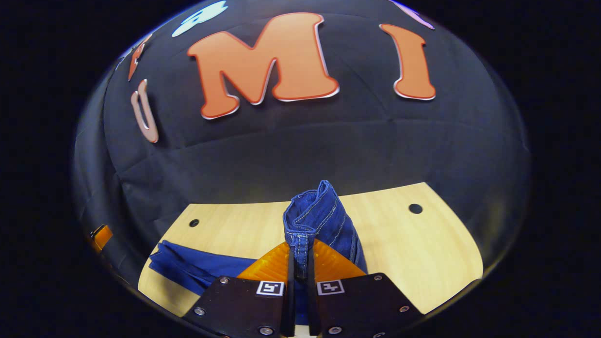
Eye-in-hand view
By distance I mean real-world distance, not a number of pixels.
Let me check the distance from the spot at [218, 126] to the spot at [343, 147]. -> about 0.389 m
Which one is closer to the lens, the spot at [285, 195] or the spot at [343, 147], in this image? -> the spot at [343, 147]
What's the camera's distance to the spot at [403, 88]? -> about 0.322 m
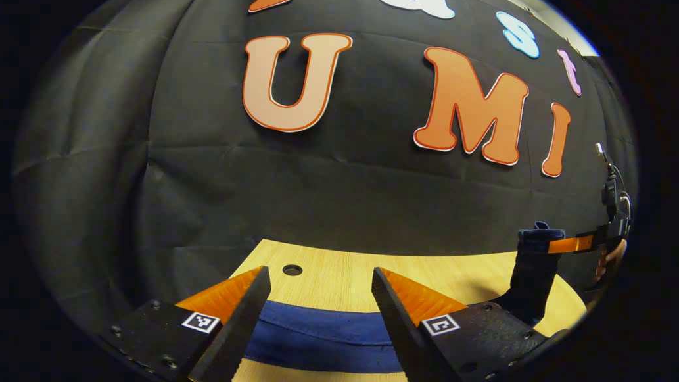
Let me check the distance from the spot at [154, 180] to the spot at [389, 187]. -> about 0.648 m
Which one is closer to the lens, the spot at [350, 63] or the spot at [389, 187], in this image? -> the spot at [350, 63]
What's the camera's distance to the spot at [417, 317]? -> about 0.081 m
